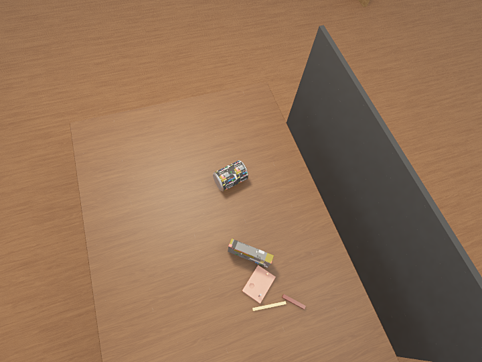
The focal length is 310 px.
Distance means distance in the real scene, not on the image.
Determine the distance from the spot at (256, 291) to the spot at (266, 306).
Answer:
0.053 m
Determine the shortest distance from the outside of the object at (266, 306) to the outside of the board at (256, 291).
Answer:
0.008 m
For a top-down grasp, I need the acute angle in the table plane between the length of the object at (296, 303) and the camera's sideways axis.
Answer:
27 degrees
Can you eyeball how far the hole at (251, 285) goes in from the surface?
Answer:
0.006 m
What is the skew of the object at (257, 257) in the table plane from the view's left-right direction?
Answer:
21 degrees
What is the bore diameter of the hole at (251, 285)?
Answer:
0.016 m
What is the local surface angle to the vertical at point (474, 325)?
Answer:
0 degrees
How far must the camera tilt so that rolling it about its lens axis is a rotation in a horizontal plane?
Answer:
26 degrees
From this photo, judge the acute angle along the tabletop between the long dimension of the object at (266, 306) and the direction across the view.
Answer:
11 degrees
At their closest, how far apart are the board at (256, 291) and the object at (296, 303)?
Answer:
0.047 m
